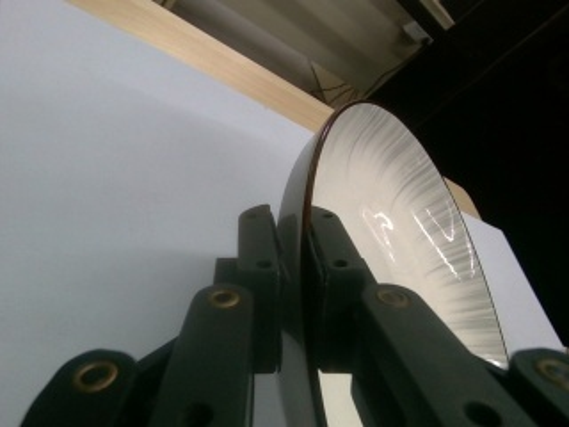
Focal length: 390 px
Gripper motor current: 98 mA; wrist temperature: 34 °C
**How far is the point at 450,24 located from the plate at 397,241? Reply in plain English.**
It's about 136.2 cm.

**Along the viewing direction, how far away is the point at 457,242? Reply in plain English.**
22.6 cm or so.

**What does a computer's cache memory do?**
It keeps frequently used data close to the processor so it can be reached quickly.

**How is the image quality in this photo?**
The photo is a bit soft and grainy, with the upper right corner very dark.

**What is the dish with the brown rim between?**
The gripper's two dark fingers.

**How far into the scene is the plate at 397,241, counting from the camera? Reply in plain English.**
That's 21.5 cm.

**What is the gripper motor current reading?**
The gripper motor current is 98 mA.

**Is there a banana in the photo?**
No, there isn't.

